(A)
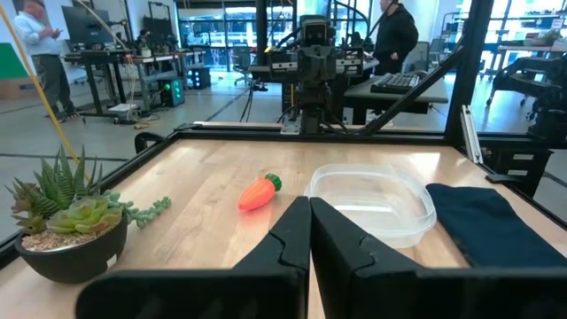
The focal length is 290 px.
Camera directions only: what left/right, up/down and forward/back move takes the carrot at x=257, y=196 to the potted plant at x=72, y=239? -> 17.6 centimeters to the left / 2.6 centimeters down / 15.5 centimeters back
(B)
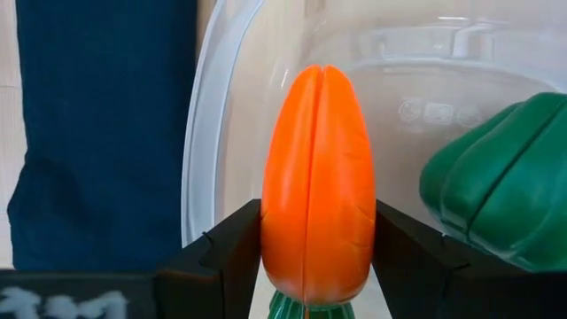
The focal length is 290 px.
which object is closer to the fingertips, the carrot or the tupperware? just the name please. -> The carrot
